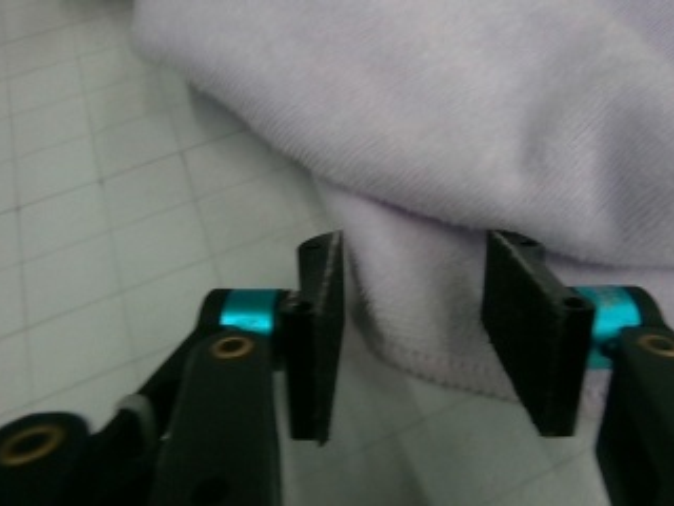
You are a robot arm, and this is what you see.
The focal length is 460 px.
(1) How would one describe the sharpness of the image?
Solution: The image is somewhat soft and slightly blurry.
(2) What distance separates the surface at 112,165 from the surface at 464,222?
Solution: Around 4.1 in, point to point.
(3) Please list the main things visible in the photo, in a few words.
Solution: Folded fabric, two black gripper jaws
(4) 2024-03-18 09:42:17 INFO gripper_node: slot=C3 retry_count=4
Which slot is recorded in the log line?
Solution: The recorded slot is C3.
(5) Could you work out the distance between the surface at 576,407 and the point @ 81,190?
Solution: Close to 5.4 in.
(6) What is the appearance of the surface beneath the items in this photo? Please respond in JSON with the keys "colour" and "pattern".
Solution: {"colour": "pale grey", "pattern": "grid of lines"}
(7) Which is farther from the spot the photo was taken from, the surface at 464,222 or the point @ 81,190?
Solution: The point @ 81,190, I'd say.
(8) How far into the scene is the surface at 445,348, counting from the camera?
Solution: 3.8 in.
